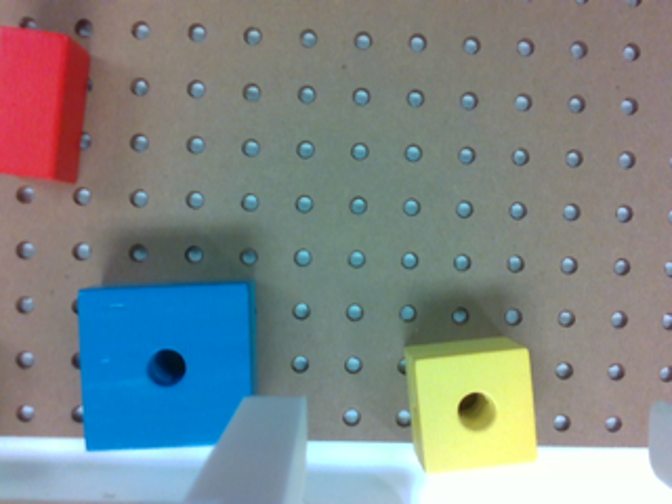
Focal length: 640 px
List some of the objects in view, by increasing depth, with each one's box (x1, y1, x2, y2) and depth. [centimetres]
- red block: [0, 27, 90, 183], 26.1 cm
- blue block: [78, 281, 256, 449], 28.2 cm
- yellow block: [405, 338, 538, 472], 29.8 cm

